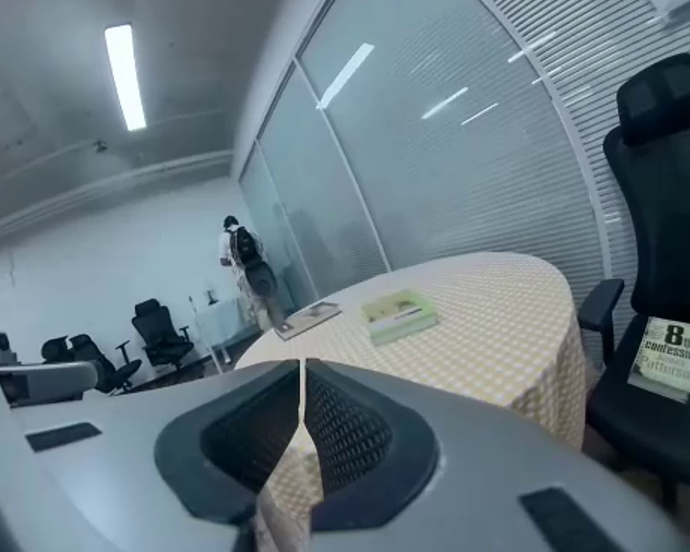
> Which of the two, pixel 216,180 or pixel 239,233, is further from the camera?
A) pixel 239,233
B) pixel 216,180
B)
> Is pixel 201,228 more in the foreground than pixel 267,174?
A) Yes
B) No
B)
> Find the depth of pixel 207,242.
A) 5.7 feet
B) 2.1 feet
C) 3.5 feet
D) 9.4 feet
D)
